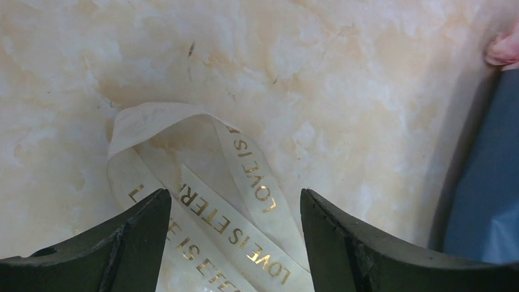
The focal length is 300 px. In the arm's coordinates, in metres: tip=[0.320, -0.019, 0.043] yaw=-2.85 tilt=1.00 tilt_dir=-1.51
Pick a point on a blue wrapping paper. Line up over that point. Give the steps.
Blue wrapping paper: pixel (481, 239)
Spot straight below the gripper: (219, 193)
Error right in the picture ≈ 0.150 m
Error up in the picture ≈ -0.027 m
Picture right, in the arm's axes = (cos(yaw), sin(yaw)) = (cos(-2.85), sin(-2.85)) = (-0.958, -0.287)
Picture up, in the arm's axes = (-sin(yaw), cos(yaw)) = (0.287, -0.958)
Move = error right × picture right + error up × picture up = 0.150 × (-0.958, -0.287) + (-0.027) × (0.287, -0.958) = (-0.151, -0.017) m
Goal = tip + move = (0.320, -0.019) + (-0.151, -0.017) = (0.169, -0.036) m
Distance to move = √((-0.151)² + (-0.017)²) = 0.152 m
Lined up before the move (within 0.02 m)? 0.152 ≥ 0.02, so no
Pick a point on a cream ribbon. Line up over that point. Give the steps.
Cream ribbon: pixel (247, 258)
Spot straight below the gripper: (219, 193)
Error right in the picture ≈ 0.019 m
Error up in the picture ≈ -0.039 m
Picture right, in the arm's axes = (cos(yaw), sin(yaw)) = (cos(-2.85), sin(-2.85)) = (-0.958, -0.287)
Picture up, in the arm's axes = (-sin(yaw), cos(yaw)) = (0.287, -0.958)
Move = error right × picture right + error up × picture up = 0.019 × (-0.958, -0.287) + (-0.039) × (0.287, -0.958) = (-0.029, 0.032) m
Goal = tip + move = (0.320, -0.019) + (-0.029, 0.032) = (0.291, 0.013) m
Distance to move = √((-0.029)² + 0.032²) = 0.043 m
Lined up before the move (within 0.02 m)? 0.043 ≥ 0.02, so no
